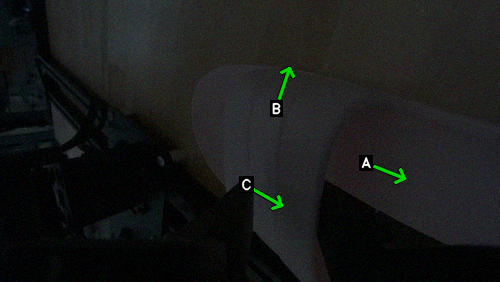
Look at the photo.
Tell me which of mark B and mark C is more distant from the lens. Mark B is farther.
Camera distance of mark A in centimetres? It's about 13 cm away.
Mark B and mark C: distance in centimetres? roughly 9 cm
